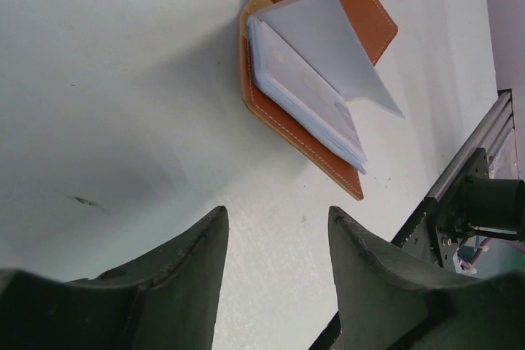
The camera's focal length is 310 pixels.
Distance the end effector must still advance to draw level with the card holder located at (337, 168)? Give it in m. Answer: 0.031
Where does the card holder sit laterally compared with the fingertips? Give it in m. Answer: 0.033 right
